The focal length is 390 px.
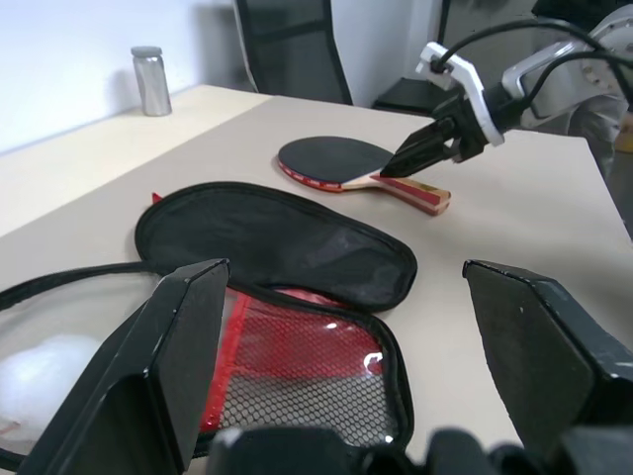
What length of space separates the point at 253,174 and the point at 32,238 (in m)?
0.241

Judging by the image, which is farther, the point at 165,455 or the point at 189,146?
the point at 189,146

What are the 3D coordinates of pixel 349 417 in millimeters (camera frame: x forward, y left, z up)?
(225, -20, -103)

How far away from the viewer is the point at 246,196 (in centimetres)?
42.8

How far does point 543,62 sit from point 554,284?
0.317 m

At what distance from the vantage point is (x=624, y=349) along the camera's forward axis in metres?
0.061

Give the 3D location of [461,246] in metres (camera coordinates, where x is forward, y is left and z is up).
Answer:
(0.375, -0.141, -0.007)

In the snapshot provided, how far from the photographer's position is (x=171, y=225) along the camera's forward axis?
1.210 feet

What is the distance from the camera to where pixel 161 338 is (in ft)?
0.206

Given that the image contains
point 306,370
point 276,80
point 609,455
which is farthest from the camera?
point 276,80

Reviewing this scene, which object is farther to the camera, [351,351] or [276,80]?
[276,80]

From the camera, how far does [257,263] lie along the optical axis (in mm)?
335

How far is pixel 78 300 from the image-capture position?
0.296 m

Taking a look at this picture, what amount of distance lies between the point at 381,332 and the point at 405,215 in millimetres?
177

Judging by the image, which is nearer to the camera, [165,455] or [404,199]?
[165,455]

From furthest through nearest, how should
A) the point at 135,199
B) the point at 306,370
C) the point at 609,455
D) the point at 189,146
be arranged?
the point at 189,146, the point at 135,199, the point at 306,370, the point at 609,455

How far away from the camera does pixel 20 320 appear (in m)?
0.279

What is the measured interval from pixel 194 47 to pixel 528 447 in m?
0.918

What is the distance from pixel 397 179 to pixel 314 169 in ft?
0.339

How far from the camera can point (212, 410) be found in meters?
0.203

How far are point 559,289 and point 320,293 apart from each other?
0.232 metres

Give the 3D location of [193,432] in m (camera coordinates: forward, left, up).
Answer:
(0.073, 0.023, -0.036)

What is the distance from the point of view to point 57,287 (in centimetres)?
30.8
